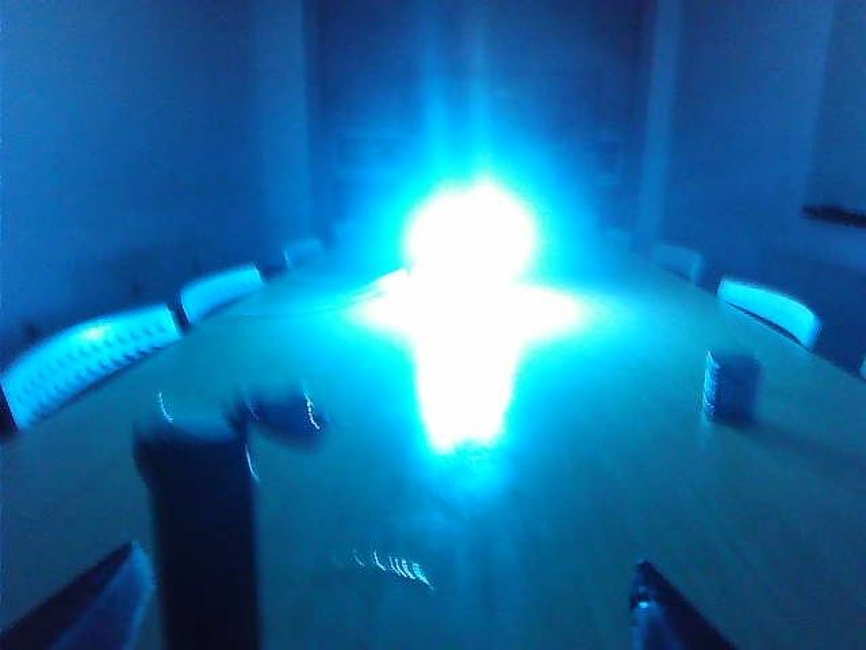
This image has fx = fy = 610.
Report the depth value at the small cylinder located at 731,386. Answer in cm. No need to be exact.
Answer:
88 cm
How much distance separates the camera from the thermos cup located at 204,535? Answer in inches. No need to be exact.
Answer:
15 in
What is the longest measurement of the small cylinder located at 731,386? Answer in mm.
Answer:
103 mm
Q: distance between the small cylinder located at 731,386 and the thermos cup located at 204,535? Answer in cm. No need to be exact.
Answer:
75 cm
